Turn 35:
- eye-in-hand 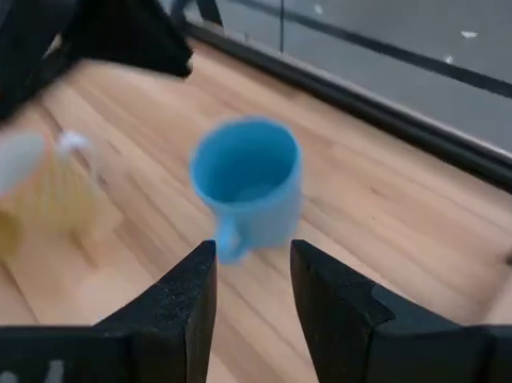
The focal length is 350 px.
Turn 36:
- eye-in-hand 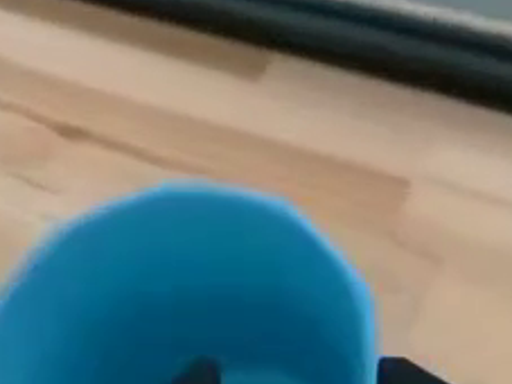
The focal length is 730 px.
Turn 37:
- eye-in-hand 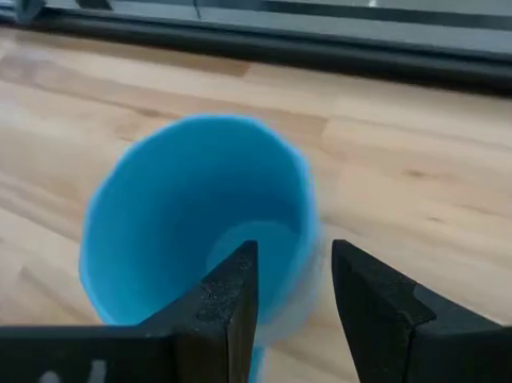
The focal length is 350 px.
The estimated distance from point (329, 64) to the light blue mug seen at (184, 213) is 15.7 cm.
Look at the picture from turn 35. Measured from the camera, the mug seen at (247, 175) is 34.0 cm away.
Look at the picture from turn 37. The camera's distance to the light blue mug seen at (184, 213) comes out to 17.3 cm.
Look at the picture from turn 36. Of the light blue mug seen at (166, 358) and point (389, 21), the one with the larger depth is point (389, 21).
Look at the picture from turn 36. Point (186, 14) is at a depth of 32.5 cm.
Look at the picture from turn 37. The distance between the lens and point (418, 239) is 18.7 cm.
